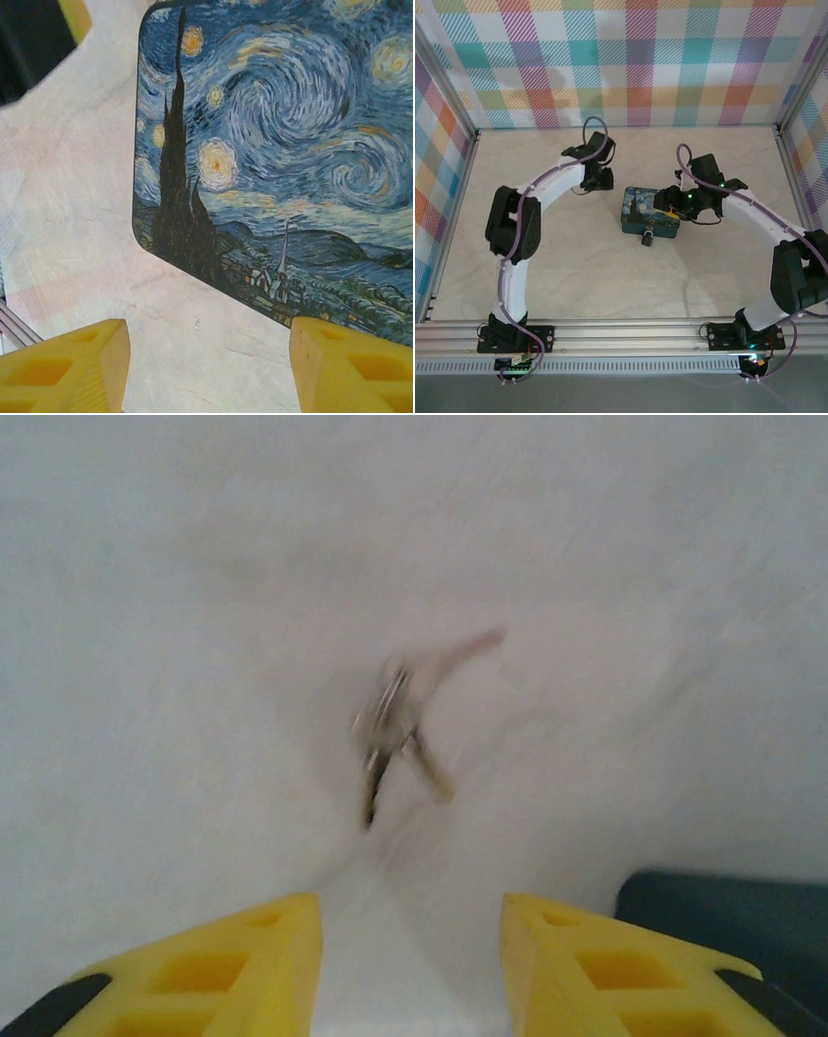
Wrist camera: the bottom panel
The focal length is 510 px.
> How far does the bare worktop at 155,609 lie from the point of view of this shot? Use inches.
6 inches
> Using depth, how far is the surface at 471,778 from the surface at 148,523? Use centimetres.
12 centimetres
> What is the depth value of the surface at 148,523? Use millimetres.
147 millimetres
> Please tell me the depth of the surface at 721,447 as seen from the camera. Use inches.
6 inches
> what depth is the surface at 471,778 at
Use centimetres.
16 centimetres
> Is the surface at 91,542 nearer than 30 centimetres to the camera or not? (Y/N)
Y
